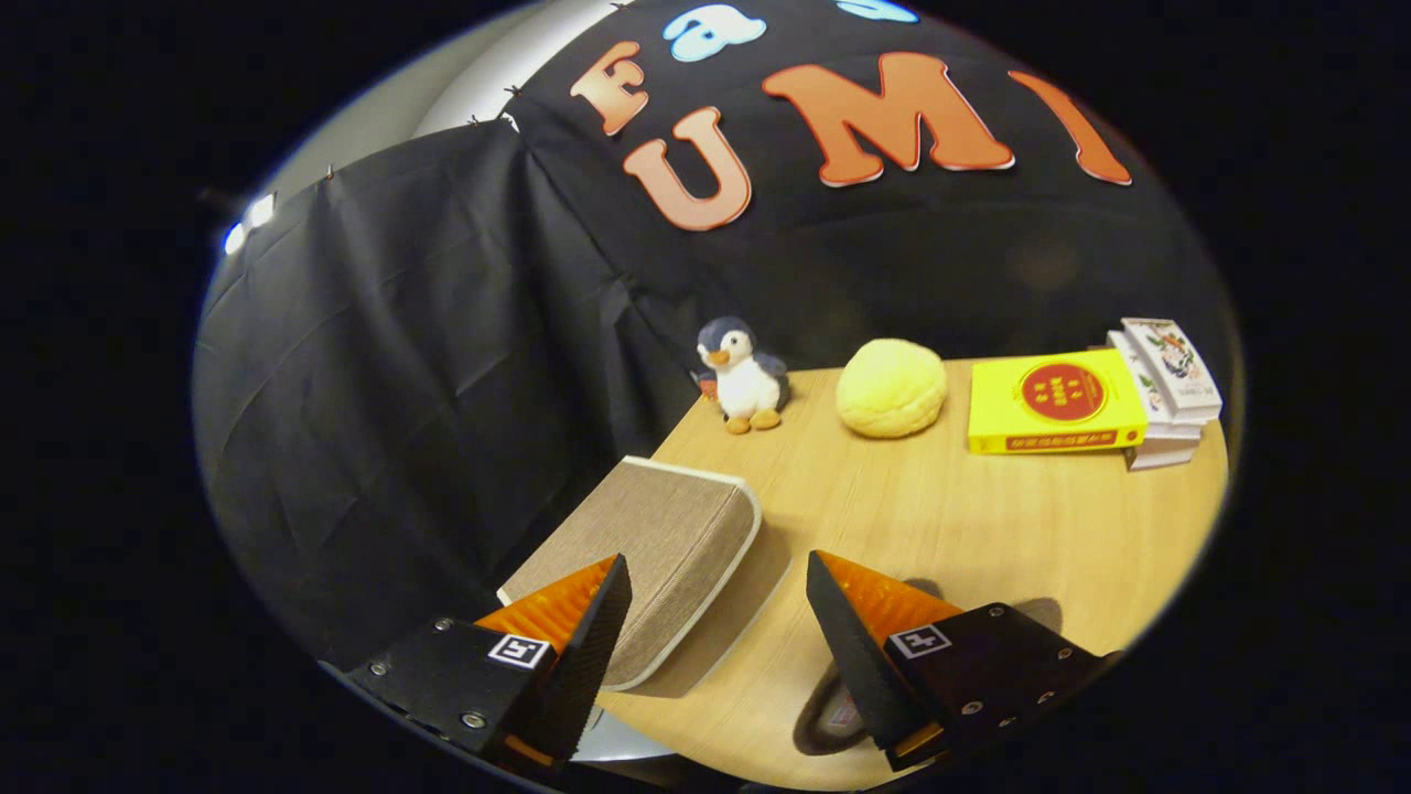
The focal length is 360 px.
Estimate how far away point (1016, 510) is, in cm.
29.2
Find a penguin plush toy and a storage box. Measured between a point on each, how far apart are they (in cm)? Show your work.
Penguin plush toy: at (742, 377), depth: about 63.7 cm
Storage box: at (650, 539), depth: about 31.0 cm
Gap in the image plane: about 23.0 cm
Depth gap = 63.7 - 31.0 = 32.7 cm
Distance = sqrt(gap in the image plane^2 + depth gap^2) = sqrt(23.0^2 + 32.7^2) = 40.0 cm
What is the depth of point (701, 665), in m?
0.295
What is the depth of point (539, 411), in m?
0.891
